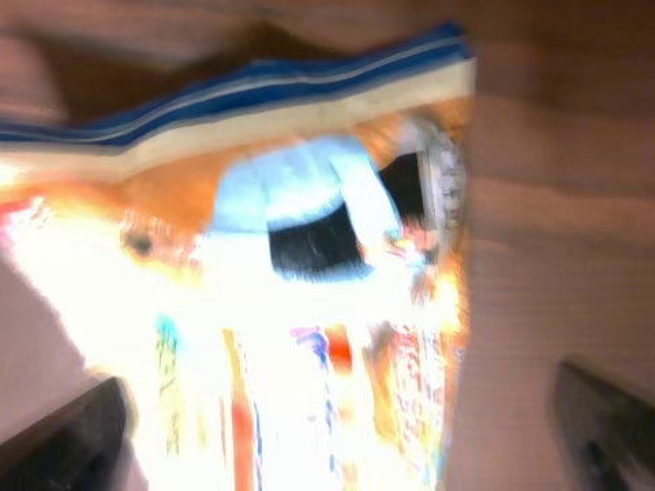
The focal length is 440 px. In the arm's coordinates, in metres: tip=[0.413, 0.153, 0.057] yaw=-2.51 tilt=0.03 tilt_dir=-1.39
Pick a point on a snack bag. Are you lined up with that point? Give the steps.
Snack bag: at (228, 225)
Going straight down, the gripper lands at: (327, 270)
Offset right in the picture ≈ -0.026 m
Offset up in the picture ≈ 0.027 m
Picture right, in the arm's axes = (cos(yaw), sin(yaw)) = (cos(-2.51), sin(-2.51)) = (-0.807, -0.590)
Picture up, in the arm's axes = (-sin(yaw), cos(yaw)) = (0.590, -0.807)
Move = offset right × picture right + offset up × picture up = -0.026 × (-0.807, -0.590) + 0.027 × (0.590, -0.807) = (0.037, -0.006) m
Target = tip + move = (0.413, 0.153) + (0.037, -0.006) = (0.450, 0.147) m
Distance to move = √(0.037² + (-0.006)²) = 0.037 m
Lined up (within 0.02 m)? 0.037 ≥ 0.02, so no
